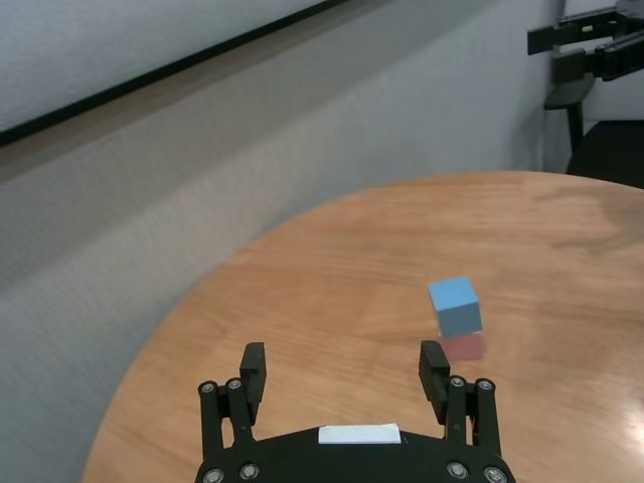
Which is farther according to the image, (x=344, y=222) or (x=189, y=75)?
(x=344, y=222)

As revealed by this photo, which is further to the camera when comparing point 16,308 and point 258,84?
point 258,84

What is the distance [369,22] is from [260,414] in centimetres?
61.6

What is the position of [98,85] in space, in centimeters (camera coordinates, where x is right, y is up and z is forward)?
(-21.7, 15.9, 38.7)

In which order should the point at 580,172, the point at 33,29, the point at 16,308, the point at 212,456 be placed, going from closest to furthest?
the point at 212,456, the point at 33,29, the point at 16,308, the point at 580,172

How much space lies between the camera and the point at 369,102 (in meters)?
0.689

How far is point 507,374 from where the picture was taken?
28.7 centimetres

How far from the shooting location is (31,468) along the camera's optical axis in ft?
1.433

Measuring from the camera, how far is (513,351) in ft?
0.988

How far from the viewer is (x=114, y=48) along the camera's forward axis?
0.391m

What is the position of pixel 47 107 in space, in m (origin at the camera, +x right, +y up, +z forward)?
(-0.251, 0.129, 0.364)

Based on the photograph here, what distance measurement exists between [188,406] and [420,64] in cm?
71.5

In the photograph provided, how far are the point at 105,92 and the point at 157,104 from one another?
6.8cm

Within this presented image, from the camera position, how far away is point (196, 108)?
1.574 ft

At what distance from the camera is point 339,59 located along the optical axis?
2.035 ft

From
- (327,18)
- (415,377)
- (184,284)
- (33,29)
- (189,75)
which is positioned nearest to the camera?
(415,377)

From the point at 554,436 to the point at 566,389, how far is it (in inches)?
1.41

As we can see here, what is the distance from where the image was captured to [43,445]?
0.441 metres

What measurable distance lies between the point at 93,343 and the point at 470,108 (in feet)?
2.941

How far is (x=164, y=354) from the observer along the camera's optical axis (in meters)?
0.426

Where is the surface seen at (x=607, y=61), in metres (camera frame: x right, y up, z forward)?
(0.175, 0.111, 0.236)

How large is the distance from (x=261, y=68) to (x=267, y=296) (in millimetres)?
306

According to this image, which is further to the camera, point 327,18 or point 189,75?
point 327,18
